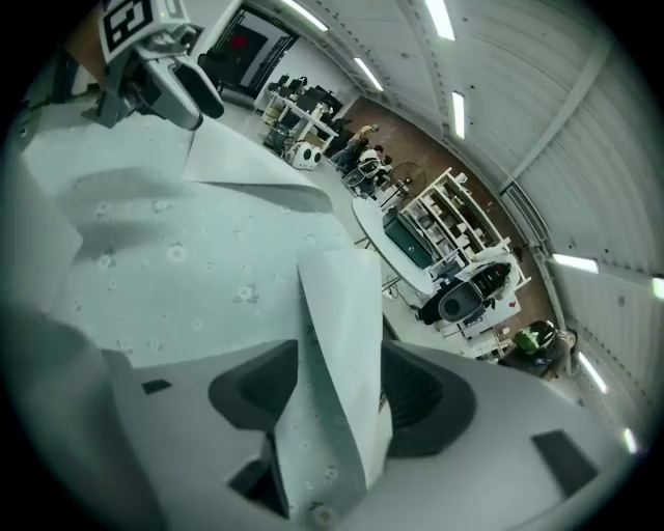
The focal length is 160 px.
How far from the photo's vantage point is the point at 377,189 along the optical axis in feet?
14.530

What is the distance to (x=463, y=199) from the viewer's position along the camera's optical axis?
296.9 cm

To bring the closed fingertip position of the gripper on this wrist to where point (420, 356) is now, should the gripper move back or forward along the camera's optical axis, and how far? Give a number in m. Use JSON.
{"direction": "back", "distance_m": 0.044}

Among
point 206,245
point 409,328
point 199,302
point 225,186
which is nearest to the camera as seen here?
point 199,302

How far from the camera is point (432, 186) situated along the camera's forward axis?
3102 mm

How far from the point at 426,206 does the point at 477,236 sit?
133.8 cm

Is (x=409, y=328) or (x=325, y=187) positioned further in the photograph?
(x=325, y=187)

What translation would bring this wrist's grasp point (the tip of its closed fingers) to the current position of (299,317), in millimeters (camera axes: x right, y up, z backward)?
(-38, -9, -65)

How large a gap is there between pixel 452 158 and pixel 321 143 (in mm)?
3441

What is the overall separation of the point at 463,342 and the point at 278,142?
5341mm

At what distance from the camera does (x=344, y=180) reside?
3560 millimetres

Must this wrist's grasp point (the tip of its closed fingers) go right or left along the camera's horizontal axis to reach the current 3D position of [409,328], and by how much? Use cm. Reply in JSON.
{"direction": "right", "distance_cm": 82.7}

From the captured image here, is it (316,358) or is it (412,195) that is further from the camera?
(412,195)

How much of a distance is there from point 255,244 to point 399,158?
5143 mm

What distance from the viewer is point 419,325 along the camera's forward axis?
185.7cm

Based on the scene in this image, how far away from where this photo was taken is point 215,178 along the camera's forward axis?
0.661 feet

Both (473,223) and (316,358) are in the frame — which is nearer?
(316,358)

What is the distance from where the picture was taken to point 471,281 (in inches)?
53.83

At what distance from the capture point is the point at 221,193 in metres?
0.200

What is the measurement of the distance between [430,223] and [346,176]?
230.4cm

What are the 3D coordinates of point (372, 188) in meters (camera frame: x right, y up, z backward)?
(0.845, 1.877, -3.601)

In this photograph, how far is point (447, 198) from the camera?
2930mm

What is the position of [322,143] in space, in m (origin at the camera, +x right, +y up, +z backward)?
(-0.294, 2.139, -2.368)

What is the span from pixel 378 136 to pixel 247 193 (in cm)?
569.9

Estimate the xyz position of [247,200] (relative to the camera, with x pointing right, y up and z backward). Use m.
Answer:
(-0.152, 0.106, -0.229)

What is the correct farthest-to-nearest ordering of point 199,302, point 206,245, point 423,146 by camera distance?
point 423,146
point 206,245
point 199,302

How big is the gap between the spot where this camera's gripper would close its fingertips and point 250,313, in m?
0.087
